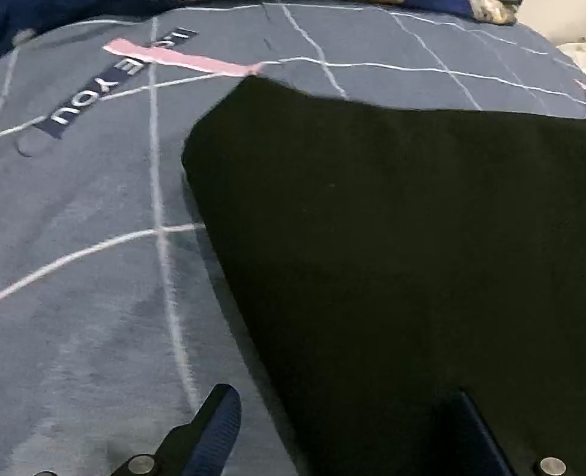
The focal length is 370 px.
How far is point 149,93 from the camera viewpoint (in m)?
0.21

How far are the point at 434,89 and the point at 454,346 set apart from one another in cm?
23.0

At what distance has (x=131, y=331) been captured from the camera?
0.13m

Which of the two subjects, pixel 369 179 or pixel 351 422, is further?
pixel 369 179

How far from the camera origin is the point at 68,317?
132 mm

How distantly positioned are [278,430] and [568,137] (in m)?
0.23

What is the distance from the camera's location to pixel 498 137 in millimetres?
177

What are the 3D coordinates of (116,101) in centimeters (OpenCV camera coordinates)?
(-11.5, -9.1, 20.8)

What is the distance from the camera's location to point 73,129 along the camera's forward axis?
192 millimetres

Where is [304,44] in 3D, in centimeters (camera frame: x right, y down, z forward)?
(0.4, -15.9, 27.3)

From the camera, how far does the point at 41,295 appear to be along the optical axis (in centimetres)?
13.5

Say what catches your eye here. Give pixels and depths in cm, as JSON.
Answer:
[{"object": "black pants", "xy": [434, 260], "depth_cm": 14.0}, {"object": "grey-blue bed cover", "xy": [44, 278], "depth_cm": 13.9}]

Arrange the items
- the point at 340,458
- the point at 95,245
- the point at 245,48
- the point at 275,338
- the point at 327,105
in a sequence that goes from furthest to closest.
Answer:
1. the point at 245,48
2. the point at 327,105
3. the point at 95,245
4. the point at 275,338
5. the point at 340,458

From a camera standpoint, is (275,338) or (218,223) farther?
(218,223)

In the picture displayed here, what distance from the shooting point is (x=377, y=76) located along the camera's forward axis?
0.864 feet

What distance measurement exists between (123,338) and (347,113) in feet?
0.48

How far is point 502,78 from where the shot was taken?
1.082ft
